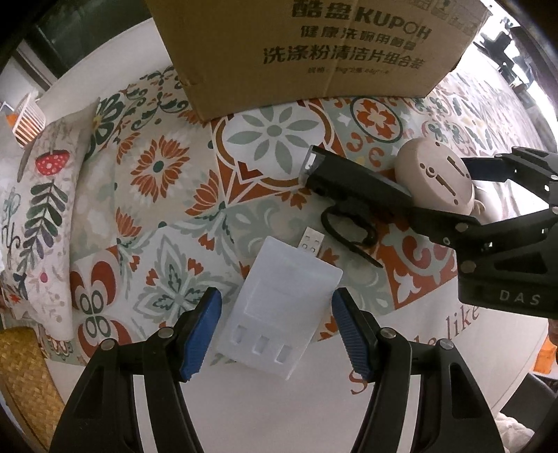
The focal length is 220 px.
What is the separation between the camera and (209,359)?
122 millimetres

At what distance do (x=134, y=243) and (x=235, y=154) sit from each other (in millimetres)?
98

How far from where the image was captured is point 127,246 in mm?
131

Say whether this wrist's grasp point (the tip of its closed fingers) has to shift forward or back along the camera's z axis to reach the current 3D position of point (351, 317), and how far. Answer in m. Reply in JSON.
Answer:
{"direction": "back", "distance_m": 0.043}

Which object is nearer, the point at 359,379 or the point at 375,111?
the point at 359,379

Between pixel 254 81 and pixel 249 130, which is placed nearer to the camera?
pixel 254 81

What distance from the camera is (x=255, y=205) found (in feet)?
0.449

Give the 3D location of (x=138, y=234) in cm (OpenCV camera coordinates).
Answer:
(-10.0, -0.2, 13.3)

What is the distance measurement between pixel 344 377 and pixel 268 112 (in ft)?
0.671

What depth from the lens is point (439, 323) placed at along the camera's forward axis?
126 mm

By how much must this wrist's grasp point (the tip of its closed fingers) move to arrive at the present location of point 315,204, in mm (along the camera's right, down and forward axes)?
(26, -56, 7)

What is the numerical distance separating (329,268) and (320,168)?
2.20 inches

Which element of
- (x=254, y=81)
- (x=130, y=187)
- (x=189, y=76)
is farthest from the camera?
(x=130, y=187)

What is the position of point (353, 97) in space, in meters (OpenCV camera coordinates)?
(0.069, -0.125, 0.153)

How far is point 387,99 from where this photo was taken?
0.155 meters

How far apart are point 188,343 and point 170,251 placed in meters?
0.077

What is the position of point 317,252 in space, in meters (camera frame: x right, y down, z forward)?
(0.026, 0.009, 0.131)

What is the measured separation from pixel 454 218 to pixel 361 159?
8.2 cm

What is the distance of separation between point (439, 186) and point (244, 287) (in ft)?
0.449

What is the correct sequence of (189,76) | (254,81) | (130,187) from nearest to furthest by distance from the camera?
1. (189,76)
2. (254,81)
3. (130,187)

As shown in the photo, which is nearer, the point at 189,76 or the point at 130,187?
the point at 189,76

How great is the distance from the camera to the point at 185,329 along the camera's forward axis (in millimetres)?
79

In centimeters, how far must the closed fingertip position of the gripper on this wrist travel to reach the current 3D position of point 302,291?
2.3

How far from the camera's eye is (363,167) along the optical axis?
0.372 feet

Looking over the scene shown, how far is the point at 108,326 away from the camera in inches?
4.80

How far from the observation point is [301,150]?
143 millimetres

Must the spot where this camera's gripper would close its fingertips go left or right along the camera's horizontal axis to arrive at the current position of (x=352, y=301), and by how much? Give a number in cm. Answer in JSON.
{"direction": "right", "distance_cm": 3.8}
